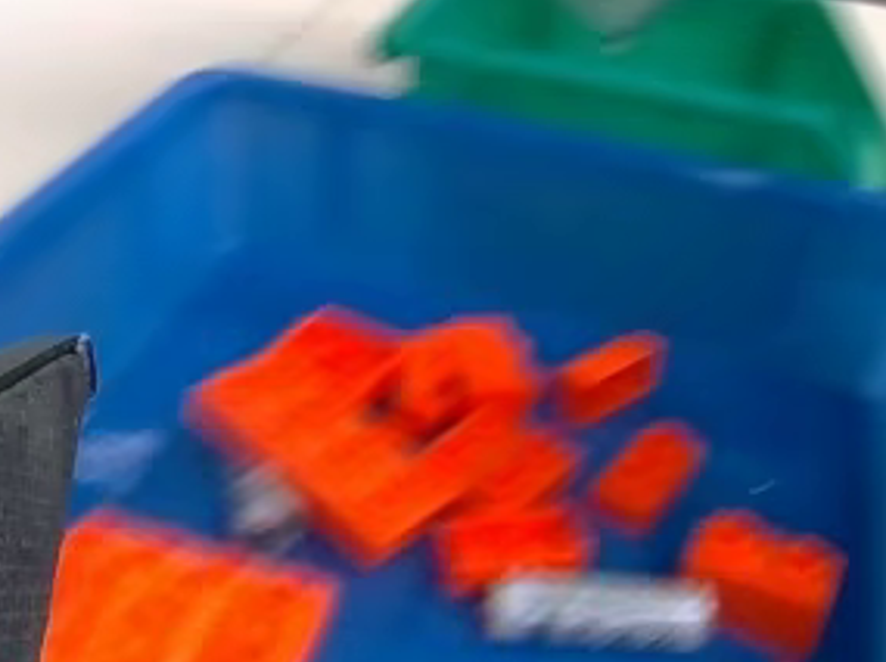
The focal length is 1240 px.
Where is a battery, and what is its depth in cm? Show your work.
Position in the image: (645, 613)
Edges: (486, 602), (713, 617)
Span in pixels = sqrt((713 - 486)^2 + (617 - 602)^2) = 227 px
Actual span: about 4.8 cm
Depth = focal length * actual span / span in pixels = 1240 * 4.8 / 227 = 26.2 cm
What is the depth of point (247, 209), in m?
0.387
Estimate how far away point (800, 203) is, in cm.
34.1
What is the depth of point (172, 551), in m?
0.265
